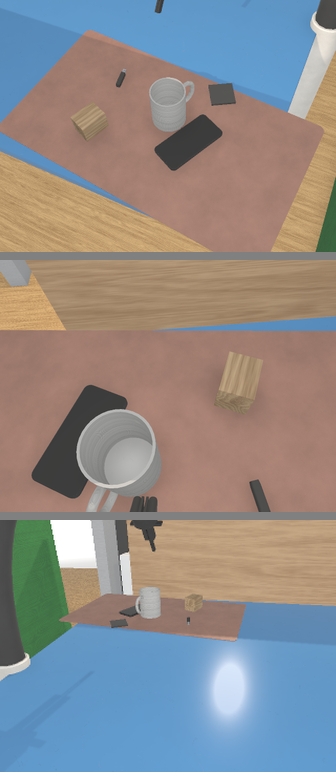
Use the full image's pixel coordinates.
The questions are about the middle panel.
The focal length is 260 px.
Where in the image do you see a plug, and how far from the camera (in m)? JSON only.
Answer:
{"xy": [259, 496], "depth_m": 0.312}

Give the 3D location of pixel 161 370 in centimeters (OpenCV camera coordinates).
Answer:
(-0.9, -2.4, 41.1)

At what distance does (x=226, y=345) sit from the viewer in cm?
42.8

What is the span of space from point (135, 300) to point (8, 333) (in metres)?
0.377

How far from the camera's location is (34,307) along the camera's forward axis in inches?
60.72

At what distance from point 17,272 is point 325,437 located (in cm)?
177.4

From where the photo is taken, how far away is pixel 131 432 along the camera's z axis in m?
0.338

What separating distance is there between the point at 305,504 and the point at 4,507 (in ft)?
1.220

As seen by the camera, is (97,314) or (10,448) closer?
(10,448)

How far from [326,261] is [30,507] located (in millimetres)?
820

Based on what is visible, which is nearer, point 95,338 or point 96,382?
point 96,382

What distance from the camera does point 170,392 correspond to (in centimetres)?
39.3

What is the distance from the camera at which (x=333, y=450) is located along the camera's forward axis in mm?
346

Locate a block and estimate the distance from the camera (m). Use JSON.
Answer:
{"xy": [239, 382], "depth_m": 0.339}

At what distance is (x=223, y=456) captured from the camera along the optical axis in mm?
347

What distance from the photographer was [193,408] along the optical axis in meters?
0.380

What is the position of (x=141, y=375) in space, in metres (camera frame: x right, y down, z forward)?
(-0.041, -0.016, 0.408)

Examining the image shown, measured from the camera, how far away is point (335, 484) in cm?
32.7

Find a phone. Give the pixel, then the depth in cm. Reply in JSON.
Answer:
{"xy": [64, 444], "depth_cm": 35.4}

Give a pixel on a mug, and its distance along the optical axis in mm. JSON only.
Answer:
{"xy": [118, 456], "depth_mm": 348}

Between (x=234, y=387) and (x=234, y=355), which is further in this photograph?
(x=234, y=355)
